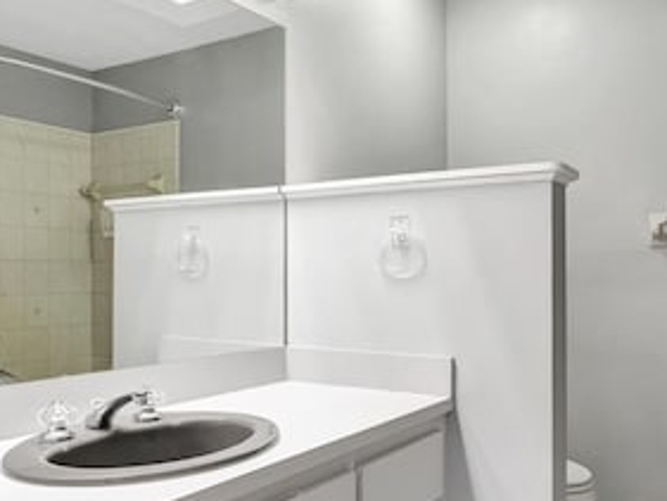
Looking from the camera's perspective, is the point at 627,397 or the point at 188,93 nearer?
the point at 188,93

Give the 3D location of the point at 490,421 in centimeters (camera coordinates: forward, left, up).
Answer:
(169, -40, -44)

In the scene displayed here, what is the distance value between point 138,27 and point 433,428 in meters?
1.22

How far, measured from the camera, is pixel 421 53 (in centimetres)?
296

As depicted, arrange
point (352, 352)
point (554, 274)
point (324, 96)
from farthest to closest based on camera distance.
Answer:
point (324, 96), point (352, 352), point (554, 274)

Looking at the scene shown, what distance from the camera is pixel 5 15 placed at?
141 centimetres

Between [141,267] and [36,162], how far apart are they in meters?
0.37

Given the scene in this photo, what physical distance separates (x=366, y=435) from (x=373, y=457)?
0.30 feet

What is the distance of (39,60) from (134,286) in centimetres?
56

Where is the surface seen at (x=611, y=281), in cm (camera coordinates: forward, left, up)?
(266, -112, -13)

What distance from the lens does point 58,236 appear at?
5.05 ft

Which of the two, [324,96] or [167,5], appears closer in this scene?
[167,5]

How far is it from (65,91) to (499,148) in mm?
1974

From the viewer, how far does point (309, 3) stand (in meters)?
2.27

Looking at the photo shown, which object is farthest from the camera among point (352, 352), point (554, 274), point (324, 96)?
point (324, 96)

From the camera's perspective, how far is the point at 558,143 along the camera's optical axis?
2.82m

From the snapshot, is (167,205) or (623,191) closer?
(167,205)

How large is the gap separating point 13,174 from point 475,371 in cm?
116

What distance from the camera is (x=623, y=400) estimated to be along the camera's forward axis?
2619 millimetres

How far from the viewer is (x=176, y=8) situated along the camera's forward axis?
175 centimetres

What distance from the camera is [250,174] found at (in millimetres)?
2029

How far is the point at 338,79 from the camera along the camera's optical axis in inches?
95.8

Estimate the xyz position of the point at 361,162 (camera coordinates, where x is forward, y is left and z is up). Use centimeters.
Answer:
(257, -11, 33)
